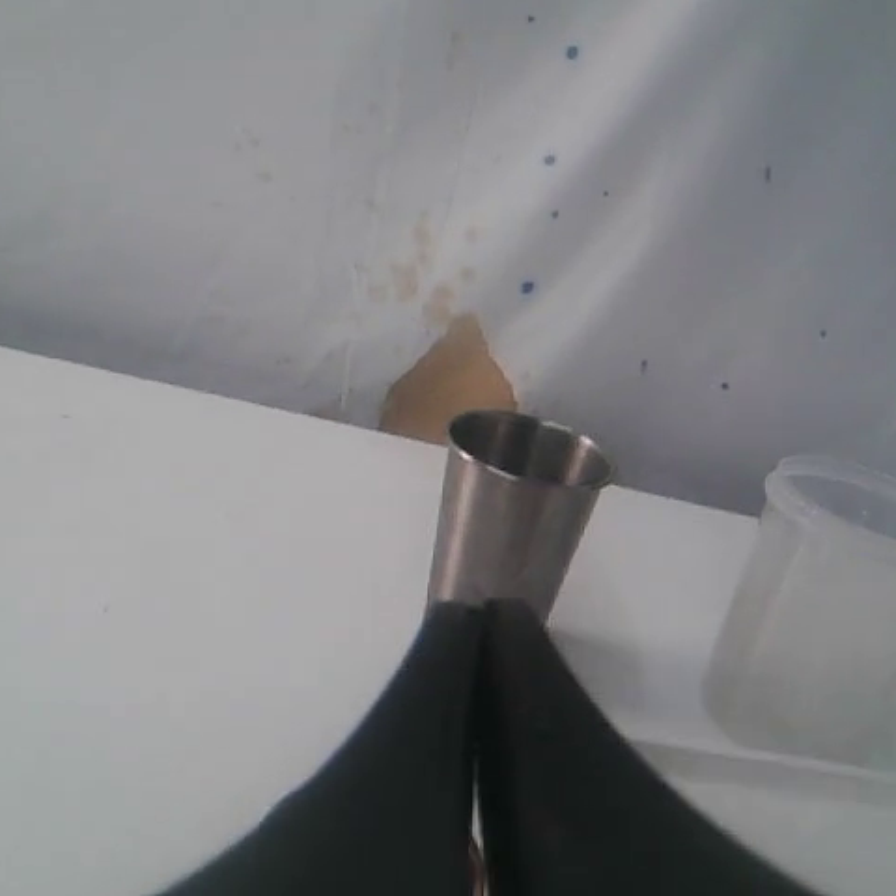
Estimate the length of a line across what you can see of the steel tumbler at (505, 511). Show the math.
Real span ≈ 7.1 cm
Edges: (442, 503), (586, 523)
Span in pixels = √((586 − 442)² + (523 − 503)²) = 145 px
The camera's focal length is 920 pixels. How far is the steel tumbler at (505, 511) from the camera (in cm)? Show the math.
Depth = focal length × real span ÷ span in pixels = 920 × 7.1 ÷ 145 = 45.0 cm
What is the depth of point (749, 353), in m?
0.775
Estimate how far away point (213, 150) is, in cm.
74.9
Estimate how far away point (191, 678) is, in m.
0.433
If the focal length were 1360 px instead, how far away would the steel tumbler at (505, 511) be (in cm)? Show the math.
Depth = focal length × real span ÷ span in pixels = 1360 × 7.1 ÷ 145 = 66.6 cm
